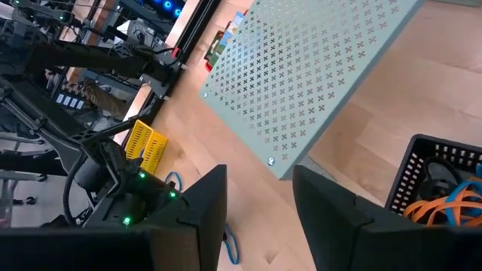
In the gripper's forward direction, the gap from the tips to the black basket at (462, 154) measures 13 centimetres.
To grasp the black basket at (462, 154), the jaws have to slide right.
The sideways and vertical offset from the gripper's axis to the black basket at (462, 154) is 22 centimetres right and 5 centimetres down.
